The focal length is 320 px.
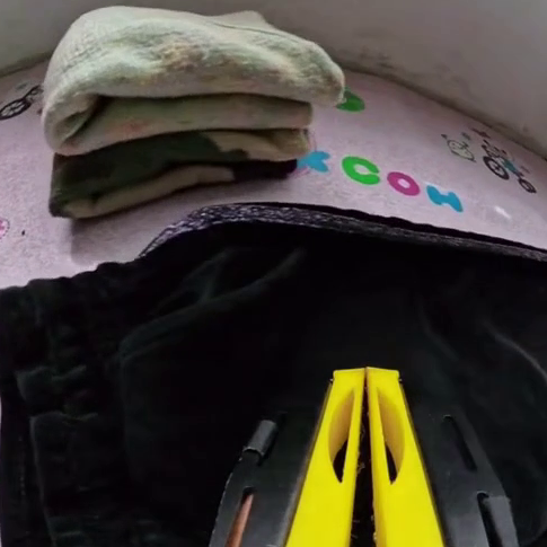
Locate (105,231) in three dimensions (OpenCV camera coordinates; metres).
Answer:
(-0.150, -0.044, 0.278)

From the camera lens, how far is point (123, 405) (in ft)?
0.425

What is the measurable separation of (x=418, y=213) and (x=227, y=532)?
1.227ft

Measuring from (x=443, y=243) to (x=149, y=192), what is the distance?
0.271m

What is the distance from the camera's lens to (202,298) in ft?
0.559

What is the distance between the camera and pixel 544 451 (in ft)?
0.565

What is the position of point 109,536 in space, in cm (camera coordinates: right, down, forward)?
(-8.4, 10.6, 10.4)

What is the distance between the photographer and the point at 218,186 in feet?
1.061

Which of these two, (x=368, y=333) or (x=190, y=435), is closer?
(x=190, y=435)

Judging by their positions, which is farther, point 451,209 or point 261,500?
point 451,209

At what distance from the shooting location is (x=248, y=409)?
0.166 metres

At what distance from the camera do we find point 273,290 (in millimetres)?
201

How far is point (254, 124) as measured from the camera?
282mm

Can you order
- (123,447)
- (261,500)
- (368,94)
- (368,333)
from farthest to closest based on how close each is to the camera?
(368,94) → (368,333) → (123,447) → (261,500)

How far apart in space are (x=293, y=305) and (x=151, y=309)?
92 mm

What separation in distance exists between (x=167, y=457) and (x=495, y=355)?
277 millimetres

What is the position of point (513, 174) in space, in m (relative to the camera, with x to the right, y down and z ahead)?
(0.457, -0.240, 0.526)

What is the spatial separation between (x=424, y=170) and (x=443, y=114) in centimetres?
29.8

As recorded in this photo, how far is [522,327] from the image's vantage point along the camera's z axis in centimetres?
26.7

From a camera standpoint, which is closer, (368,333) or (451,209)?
(368,333)

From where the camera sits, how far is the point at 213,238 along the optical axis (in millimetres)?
194

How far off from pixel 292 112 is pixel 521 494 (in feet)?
1.259

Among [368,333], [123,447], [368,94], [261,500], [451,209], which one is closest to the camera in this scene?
[261,500]
